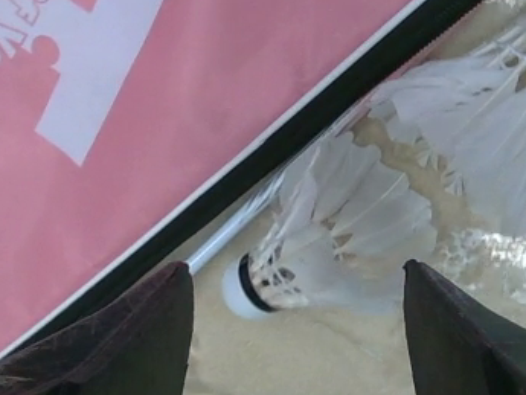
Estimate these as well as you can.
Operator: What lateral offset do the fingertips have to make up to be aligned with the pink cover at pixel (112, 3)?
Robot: Left: 67 mm
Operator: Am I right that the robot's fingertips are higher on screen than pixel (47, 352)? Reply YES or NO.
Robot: YES
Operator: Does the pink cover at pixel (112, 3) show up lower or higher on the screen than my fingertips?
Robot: Higher
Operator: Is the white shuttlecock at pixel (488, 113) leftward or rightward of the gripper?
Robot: Right
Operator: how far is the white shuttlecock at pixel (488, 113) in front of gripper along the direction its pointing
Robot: 44 mm
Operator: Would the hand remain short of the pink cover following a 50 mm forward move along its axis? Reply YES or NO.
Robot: YES
